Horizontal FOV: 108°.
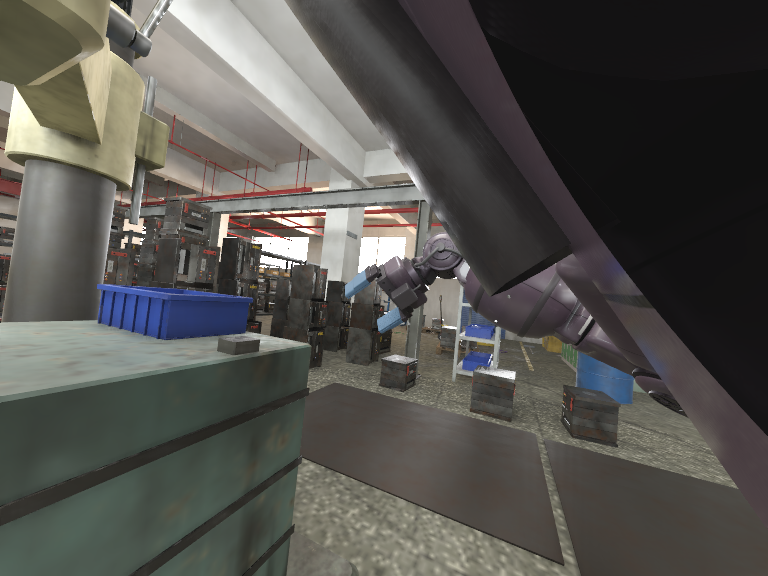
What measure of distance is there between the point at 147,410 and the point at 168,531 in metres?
0.206

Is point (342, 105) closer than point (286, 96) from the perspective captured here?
No

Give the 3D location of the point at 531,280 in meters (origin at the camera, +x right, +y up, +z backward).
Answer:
(0.203, 0.010, -0.382)

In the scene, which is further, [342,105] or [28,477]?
[342,105]

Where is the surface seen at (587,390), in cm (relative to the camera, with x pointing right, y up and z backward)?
(178.0, -89.6, -243.5)

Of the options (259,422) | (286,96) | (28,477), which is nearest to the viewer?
(28,477)

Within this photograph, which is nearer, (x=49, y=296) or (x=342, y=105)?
(x=49, y=296)

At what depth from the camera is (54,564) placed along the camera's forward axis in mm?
318

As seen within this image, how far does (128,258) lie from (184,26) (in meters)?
2.443

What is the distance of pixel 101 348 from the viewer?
1.588 feet

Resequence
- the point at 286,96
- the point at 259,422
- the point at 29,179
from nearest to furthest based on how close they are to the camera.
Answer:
the point at 259,422 → the point at 29,179 → the point at 286,96

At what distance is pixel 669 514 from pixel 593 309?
2.076 meters

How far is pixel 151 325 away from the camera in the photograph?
2.027 feet

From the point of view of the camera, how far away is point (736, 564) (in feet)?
3.770

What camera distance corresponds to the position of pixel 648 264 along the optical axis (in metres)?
0.047

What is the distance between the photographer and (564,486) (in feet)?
5.120

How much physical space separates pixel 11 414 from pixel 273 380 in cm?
35.6

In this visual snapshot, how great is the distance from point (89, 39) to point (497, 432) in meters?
2.635

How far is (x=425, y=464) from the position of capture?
1.639 m

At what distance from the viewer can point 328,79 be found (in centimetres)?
425.5

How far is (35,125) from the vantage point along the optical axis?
3.349 feet

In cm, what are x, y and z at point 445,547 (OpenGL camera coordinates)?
(24.3, -102.7, -110.1)

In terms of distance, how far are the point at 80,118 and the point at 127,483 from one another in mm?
1221
